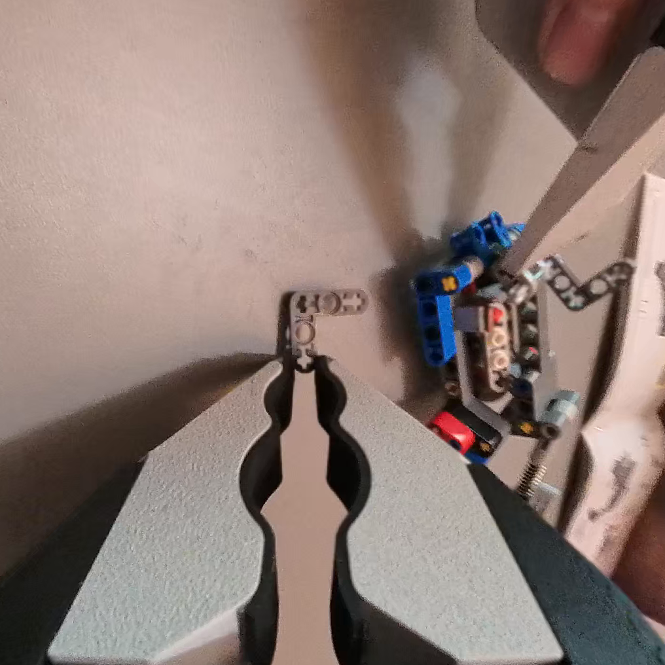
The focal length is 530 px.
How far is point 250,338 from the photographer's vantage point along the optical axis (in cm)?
14.9

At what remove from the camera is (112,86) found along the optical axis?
0.387 feet

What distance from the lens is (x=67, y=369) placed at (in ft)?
0.39

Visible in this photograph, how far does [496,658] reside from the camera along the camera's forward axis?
60mm

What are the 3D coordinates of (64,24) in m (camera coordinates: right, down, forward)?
(-0.053, -0.059, 0.111)

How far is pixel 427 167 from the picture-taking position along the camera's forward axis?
183 mm

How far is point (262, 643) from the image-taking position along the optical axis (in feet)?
0.23

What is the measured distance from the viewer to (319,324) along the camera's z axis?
0.16 metres

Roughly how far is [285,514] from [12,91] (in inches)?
5.18

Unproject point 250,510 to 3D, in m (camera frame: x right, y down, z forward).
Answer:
(-0.014, 0.029, 0.081)

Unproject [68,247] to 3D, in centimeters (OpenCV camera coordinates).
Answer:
(-5.8, -1.7, 11.5)

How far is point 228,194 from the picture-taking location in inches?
5.45

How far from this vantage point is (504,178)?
211mm
